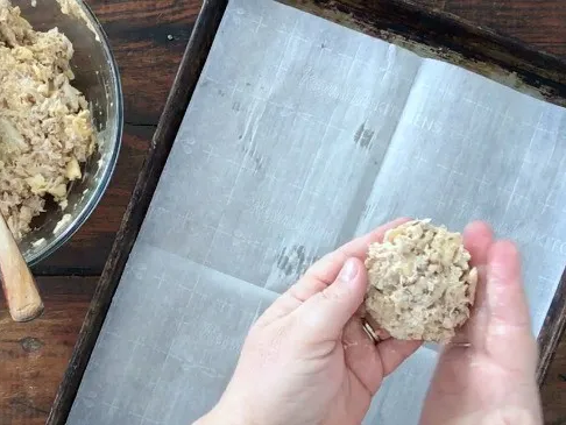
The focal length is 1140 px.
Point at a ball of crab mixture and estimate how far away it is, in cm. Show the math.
Position in the image: (419, 282)
Edge pixels: (415, 220), (425, 340)
Apparent size = sqrt((425 - 415)^2 + (340 - 220)^2) = 120 px
Actual size ≈ 7.7 cm
Depth = focal length * actual size / apparent size = 1140 * 7.7 / 120 = 73.2 cm
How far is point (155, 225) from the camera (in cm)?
83.4
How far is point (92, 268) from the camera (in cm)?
85.7
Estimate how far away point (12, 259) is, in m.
0.748
